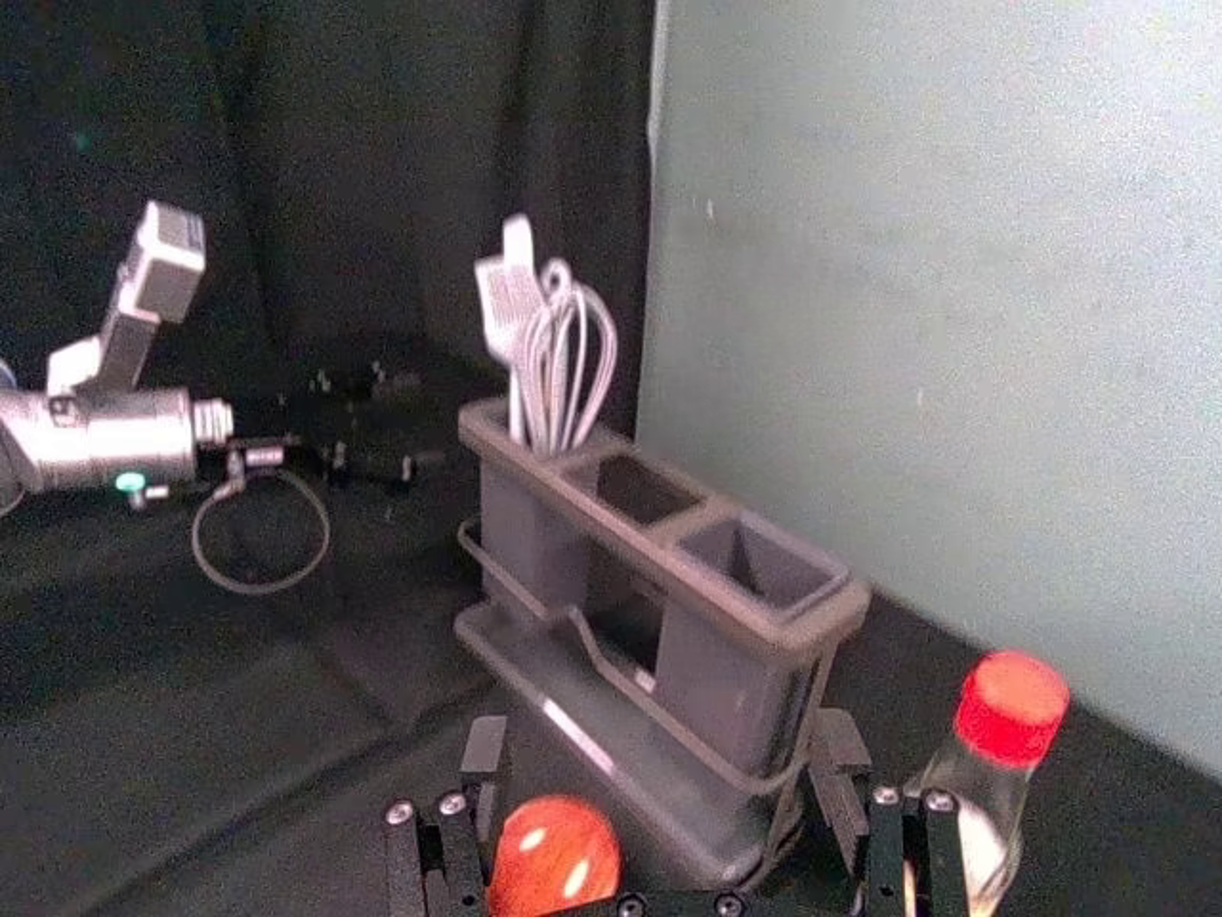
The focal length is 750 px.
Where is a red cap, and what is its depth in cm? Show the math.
Position in the image: (1012, 707)
Endpoints: (989, 757), (1031, 657)
Size in pixels = sqrt((1031 - 989)^2 + (757 - 657)^2) = 108 px
Physical size ≈ 3.8 cm
Distance = focal length * physical size / size in pixels = 750 * 3.8 / 108 = 26.4 cm
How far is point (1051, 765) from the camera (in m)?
0.442
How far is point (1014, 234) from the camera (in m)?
0.706
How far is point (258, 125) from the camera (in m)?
0.776
